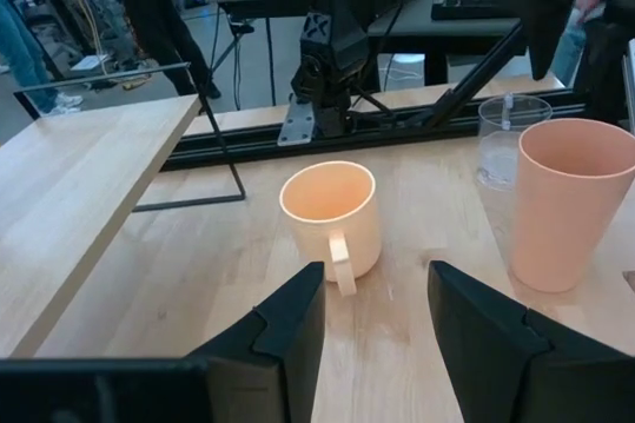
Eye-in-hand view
if the fingers only open to 20 cm, is the orange handled mug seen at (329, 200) too wide for them? Return a boolean.
Answer: false
Which horizontal direction in the frame leads the orange handled mug to the orange cup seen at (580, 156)?
Answer: right
